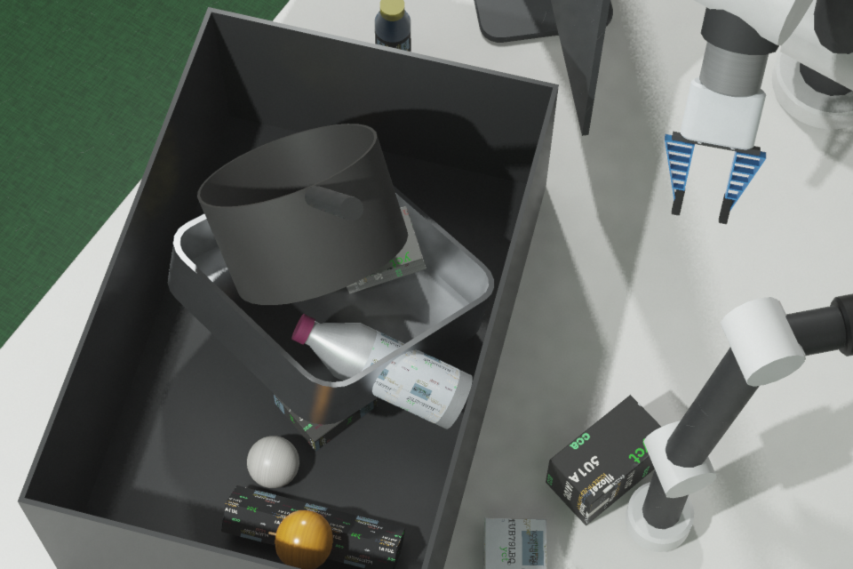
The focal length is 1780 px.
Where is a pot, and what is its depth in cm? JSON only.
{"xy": [297, 225], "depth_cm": 179.7}
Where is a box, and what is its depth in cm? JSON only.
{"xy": [346, 528], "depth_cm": 188.7}
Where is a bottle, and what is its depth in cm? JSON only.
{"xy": [399, 379], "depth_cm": 187.2}
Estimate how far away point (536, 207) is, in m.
2.045
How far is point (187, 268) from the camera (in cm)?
189.7
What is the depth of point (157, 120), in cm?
309.9
